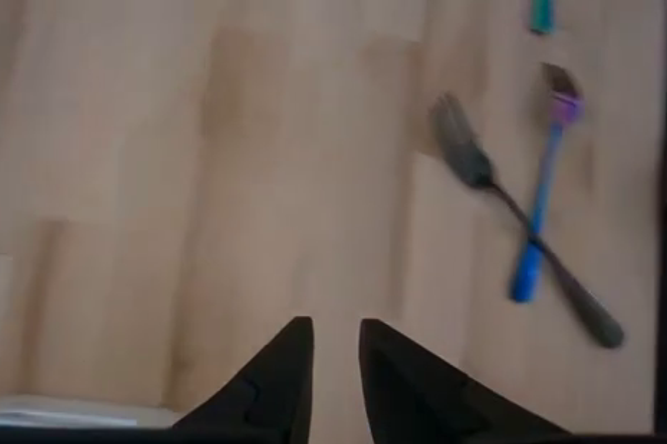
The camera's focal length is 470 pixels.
Q1. Shift needed to aim at the dark fork at pixel (467,163), excluding any forward motion?
A. 10.1cm to the right; 1.2cm up B. 10.1cm to the left; 1.2cm up
A1. A

Q2. How far does the hand need to go straight ahead to be even with the dark fork at pixel (467,163)?
A. 133.7cm B. 22.0cm C. 73.2cm D. 40.1cm
A2. B

